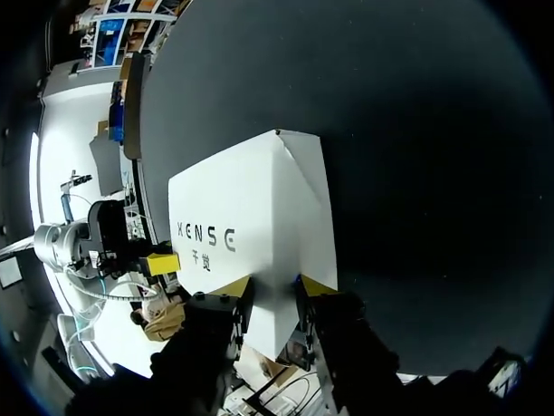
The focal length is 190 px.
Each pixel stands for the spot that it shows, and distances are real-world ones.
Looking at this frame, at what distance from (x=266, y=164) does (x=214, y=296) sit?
0.231 feet

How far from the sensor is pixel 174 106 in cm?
29.6

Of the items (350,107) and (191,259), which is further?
(191,259)

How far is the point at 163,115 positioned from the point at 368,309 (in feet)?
1.643

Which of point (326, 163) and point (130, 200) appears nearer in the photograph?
point (326, 163)

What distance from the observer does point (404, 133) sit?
0.286 ft

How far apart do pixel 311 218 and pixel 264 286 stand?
47mm

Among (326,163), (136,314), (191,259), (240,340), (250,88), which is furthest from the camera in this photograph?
(136,314)

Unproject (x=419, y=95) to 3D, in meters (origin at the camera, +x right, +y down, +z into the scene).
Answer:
(0.083, -0.066, 0.073)

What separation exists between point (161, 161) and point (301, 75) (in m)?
0.399

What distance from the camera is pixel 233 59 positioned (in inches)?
6.55

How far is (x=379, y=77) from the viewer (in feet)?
0.282

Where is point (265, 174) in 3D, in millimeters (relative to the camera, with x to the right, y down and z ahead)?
(-6, -18, 99)

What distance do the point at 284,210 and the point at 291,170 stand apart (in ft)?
0.070

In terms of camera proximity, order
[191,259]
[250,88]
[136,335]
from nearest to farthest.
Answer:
[250,88]
[191,259]
[136,335]

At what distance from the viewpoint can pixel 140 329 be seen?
221.3cm

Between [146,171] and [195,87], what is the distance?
1.594 ft

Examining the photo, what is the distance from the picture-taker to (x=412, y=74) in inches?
2.80

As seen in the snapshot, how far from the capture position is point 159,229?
53.8cm

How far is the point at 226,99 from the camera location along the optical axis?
185 mm

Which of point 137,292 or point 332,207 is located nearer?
point 332,207

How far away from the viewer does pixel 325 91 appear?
0.113 m

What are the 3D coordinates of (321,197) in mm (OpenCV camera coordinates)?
(27, -7, 114)
